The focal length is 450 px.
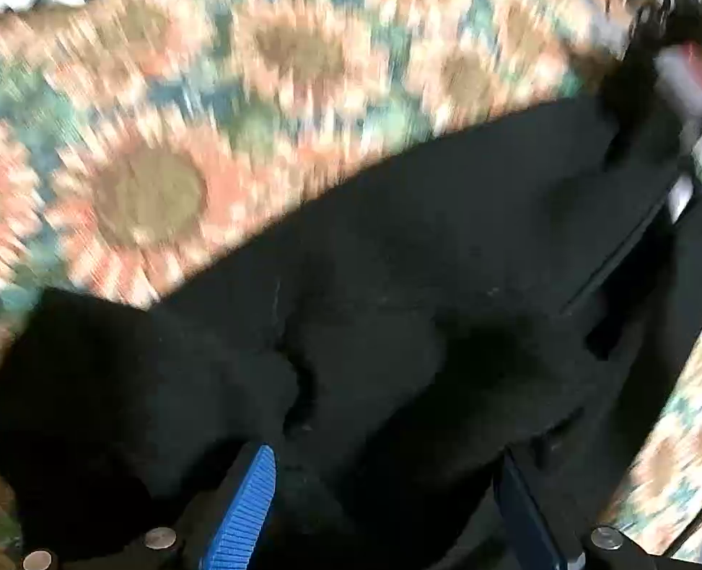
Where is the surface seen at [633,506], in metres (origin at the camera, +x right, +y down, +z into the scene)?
(0.224, 0.173, 0.270)

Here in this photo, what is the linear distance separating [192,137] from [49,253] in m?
0.079

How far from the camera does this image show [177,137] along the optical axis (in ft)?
0.584

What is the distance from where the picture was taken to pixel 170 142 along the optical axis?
0.580 ft

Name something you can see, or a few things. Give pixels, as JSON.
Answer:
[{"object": "black garment", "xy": [426, 290]}, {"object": "sunflower-patterned cloth", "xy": [144, 189]}]

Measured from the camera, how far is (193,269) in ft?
0.568

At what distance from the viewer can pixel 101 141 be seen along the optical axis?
0.165m

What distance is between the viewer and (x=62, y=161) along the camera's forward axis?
0.517 feet

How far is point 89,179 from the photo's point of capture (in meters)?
0.162

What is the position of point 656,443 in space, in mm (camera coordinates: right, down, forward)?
(251, 126, 285)

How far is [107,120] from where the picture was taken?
167mm

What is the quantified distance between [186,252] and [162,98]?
74 millimetres

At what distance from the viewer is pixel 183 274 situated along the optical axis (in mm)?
171
